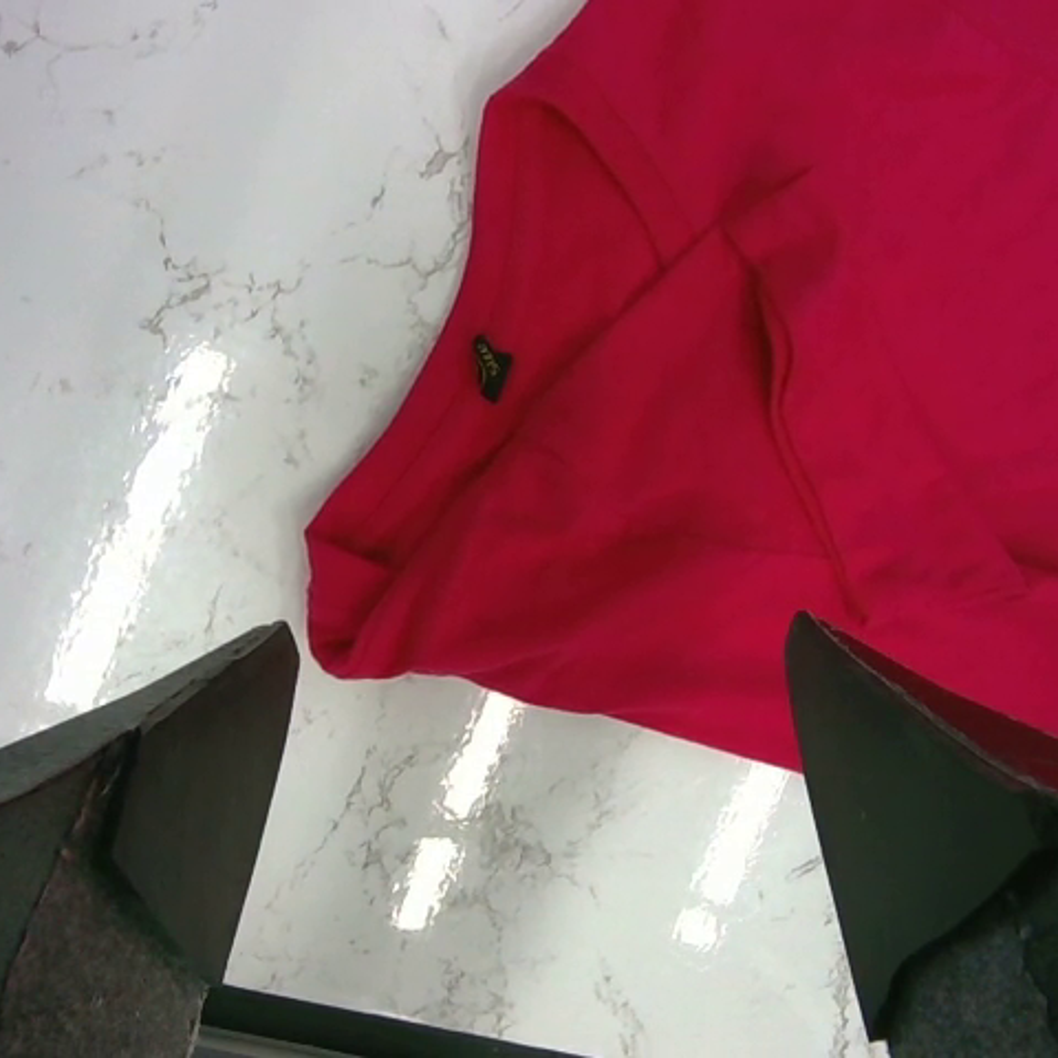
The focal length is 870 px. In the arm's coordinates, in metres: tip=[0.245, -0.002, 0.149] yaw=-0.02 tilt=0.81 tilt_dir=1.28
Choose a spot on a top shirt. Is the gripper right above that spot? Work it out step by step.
Top shirt: at (845, 320)
Going straight down, the gripper lands at: (437, 553)
Gap right in the image: about 0.148 m
Gap up in the image: about 0.075 m
Image right, in the arm's axes = (cos(yaw), sin(yaw)) = (cos(-0.02), sin(-0.02)) = (1.000, -0.020)
Image up, in the arm's axes = (-sin(yaw), cos(yaw)) = (0.020, 1.000)
Move = gap right * image right + gap up * image up = 0.148 * (1.000, -0.020) + 0.075 * (0.020, 1.000) = (0.149, 0.072) m
Goal = tip + move = (0.245, -0.002) + (0.149, 0.072) = (0.394, 0.070) m
Distance to move = sqrt(0.149^2 + 0.072^2) = 0.165 m
Lined up (within 0.02 m)? 0.165 >= 0.02, so no
